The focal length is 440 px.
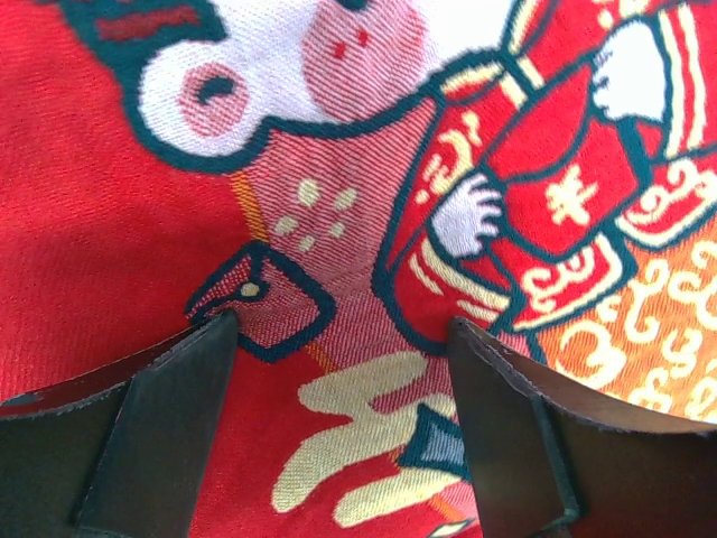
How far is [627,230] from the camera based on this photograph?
0.152 metres

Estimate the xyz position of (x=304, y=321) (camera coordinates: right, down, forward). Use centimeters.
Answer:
(-1.7, 1.6, 14.1)

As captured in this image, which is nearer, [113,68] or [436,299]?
[113,68]

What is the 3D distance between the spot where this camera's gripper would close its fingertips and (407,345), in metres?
0.024

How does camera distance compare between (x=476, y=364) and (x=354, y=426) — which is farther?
(x=354, y=426)

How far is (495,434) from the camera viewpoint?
9.6 centimetres

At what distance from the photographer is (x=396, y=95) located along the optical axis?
12.2 cm

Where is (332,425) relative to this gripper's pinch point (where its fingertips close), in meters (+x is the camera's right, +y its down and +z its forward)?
(-0.003, 0.037, 0.007)

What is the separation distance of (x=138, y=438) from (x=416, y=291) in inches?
3.55

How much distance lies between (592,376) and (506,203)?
8.0 cm

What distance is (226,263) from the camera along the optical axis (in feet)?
0.426

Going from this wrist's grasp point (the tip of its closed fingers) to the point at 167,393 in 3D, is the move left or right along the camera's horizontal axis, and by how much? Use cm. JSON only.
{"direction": "left", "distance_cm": 3.7}

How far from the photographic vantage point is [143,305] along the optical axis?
0.129 metres

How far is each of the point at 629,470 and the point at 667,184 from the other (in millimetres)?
134

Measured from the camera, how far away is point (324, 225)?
0.429 ft

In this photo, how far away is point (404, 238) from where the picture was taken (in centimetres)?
13.8

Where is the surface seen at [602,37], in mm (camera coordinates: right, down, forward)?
(74, -70, 130)

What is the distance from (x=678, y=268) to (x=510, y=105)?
93 millimetres

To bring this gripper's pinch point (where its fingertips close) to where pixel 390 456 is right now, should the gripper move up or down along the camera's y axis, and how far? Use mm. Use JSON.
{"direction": "down", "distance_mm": 52}

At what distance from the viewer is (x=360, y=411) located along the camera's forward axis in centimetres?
15.6

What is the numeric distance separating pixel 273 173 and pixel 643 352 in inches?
6.10

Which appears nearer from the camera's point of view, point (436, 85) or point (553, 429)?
point (553, 429)

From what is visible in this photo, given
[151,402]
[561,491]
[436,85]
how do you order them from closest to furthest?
[561,491] < [151,402] < [436,85]

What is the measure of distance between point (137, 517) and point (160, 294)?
6.2 cm

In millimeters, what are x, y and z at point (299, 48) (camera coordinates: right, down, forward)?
(-15, -58, 114)

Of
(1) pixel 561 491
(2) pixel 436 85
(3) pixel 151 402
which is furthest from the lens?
(2) pixel 436 85

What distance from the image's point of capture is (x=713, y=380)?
18.2 cm
